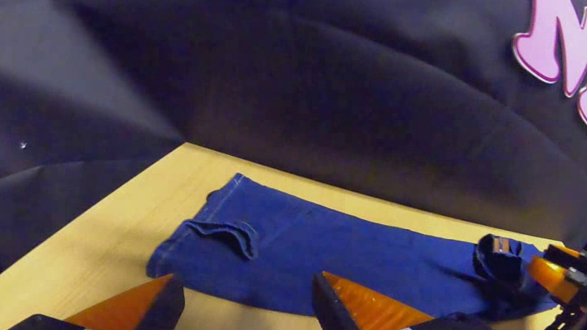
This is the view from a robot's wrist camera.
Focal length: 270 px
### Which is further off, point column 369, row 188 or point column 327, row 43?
point column 369, row 188

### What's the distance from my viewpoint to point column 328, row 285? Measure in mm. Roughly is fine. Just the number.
134

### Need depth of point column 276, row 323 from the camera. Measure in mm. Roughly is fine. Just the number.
220

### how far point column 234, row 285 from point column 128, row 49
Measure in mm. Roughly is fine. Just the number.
380

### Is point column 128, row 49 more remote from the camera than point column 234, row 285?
yes

